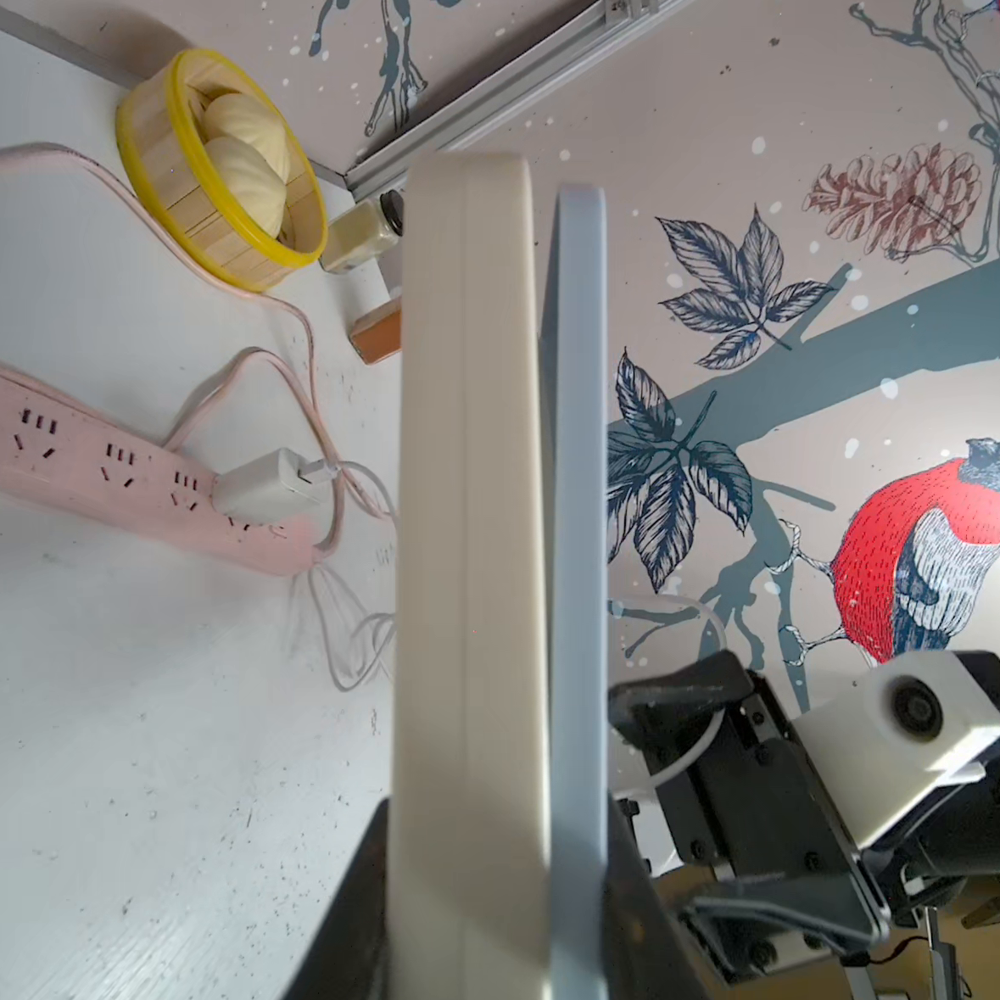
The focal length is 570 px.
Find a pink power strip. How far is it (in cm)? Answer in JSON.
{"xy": [17, 443], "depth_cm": 27.7}
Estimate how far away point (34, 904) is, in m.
0.255
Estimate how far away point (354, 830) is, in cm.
44.1
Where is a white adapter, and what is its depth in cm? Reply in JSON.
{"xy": [271, 489], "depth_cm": 36.1}
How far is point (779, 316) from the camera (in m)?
0.713
